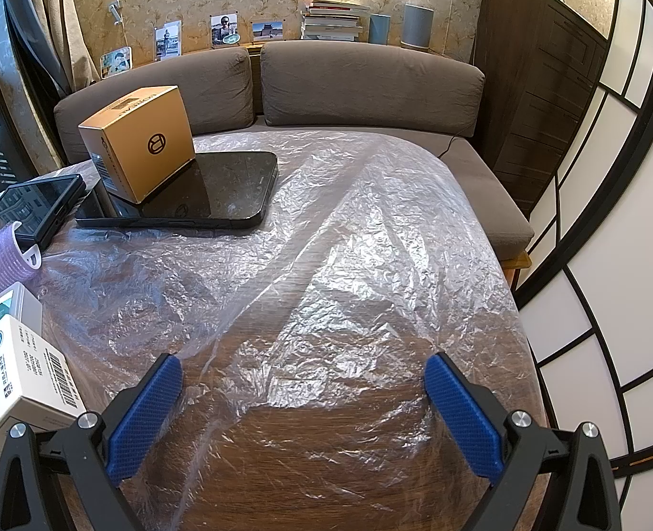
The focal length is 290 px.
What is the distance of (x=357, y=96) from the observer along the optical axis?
104.7cm

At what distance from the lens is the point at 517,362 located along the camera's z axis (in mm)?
122

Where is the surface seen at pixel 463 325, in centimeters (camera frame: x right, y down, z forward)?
(6.9, 2.9, 13.4)

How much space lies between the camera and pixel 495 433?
0.063 metres

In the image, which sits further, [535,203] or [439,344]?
[535,203]

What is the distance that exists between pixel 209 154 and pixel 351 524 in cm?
24.3

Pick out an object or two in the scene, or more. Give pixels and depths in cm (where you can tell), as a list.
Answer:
- brown box (141, 148): 14.8 cm
- white box (20, 385)
- black tablet (220, 191): 17.6 cm
- smaller dark screen (35, 207)

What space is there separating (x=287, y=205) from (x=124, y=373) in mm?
133

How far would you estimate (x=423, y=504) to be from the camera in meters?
0.084

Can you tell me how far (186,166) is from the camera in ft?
0.632

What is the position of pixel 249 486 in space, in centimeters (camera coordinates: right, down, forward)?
(-2.8, 8.4, 8.6)

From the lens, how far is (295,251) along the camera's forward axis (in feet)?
0.515

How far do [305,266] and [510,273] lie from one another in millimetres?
1162

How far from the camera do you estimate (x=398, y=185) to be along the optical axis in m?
0.197

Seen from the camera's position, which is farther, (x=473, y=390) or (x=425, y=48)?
(x=425, y=48)

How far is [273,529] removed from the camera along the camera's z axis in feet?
0.249

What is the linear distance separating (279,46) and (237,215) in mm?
1095

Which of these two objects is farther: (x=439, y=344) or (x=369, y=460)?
(x=439, y=344)
